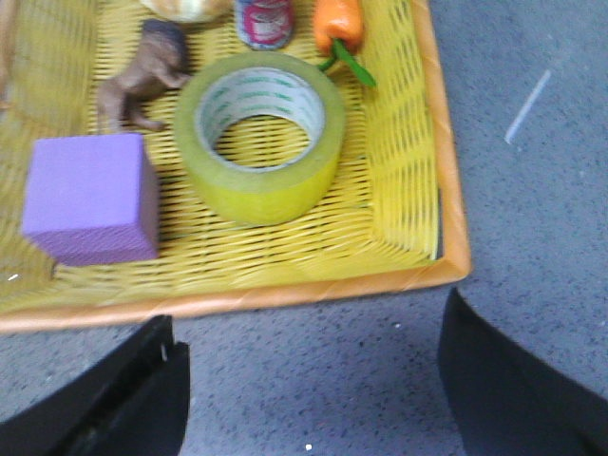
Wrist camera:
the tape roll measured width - 11 centimeters.
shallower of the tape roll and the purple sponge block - The purple sponge block.
